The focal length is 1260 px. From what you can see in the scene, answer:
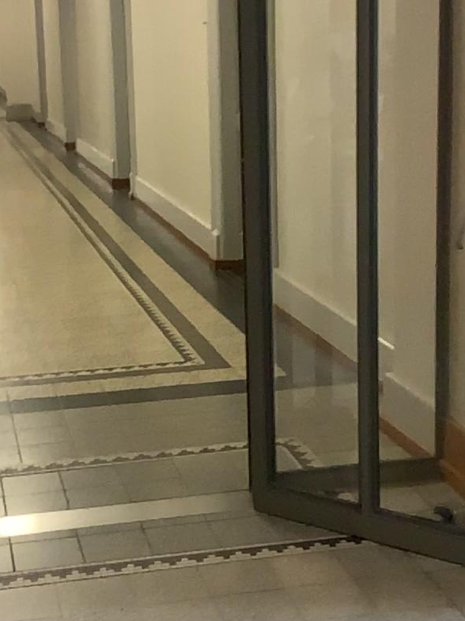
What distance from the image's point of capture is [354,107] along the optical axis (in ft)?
12.6

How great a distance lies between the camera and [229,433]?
184 inches

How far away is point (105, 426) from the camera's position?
477 cm

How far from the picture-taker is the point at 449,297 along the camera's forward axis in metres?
3.50

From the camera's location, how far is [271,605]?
3.33 metres

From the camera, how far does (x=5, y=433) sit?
186 inches

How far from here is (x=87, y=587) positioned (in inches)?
136
